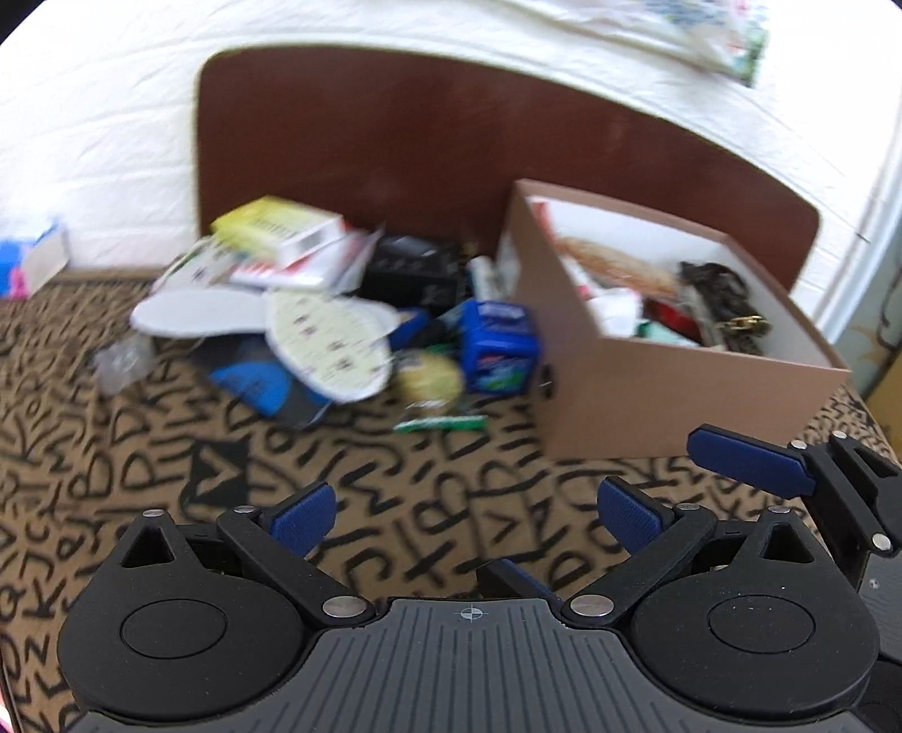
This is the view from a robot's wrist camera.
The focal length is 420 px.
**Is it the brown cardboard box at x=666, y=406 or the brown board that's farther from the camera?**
the brown board

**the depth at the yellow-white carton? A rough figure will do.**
31 cm

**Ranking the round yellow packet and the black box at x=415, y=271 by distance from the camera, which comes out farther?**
the black box

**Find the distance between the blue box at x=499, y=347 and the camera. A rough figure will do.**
31 cm

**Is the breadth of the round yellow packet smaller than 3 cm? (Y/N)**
N

